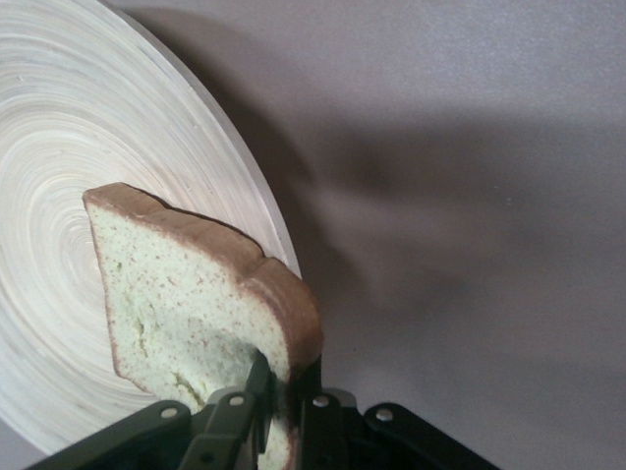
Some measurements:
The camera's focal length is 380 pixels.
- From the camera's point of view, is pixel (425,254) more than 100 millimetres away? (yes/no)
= yes
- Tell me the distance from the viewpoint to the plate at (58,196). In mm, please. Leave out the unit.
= 211
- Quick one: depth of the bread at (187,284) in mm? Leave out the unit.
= 154
